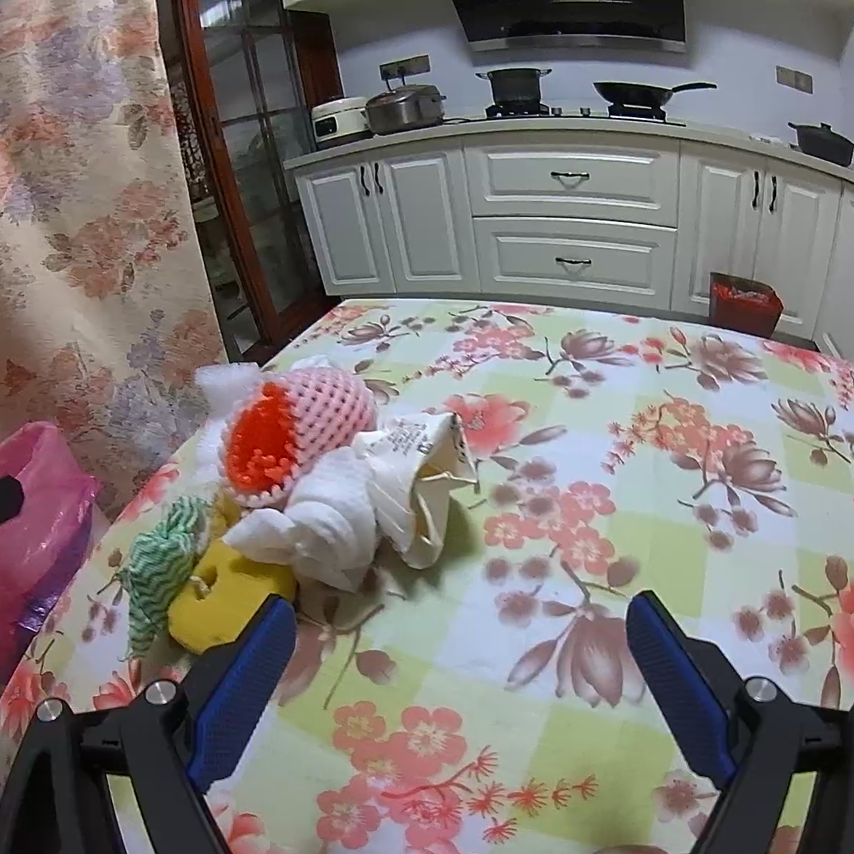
Prompt: In this image, is the white paper wrapper narrower than 3 centimetres? True or false?
Response: false

Prompt: I need to know which of the white paper wrapper and the small dark red bin is farther from the camera.
Response: the small dark red bin

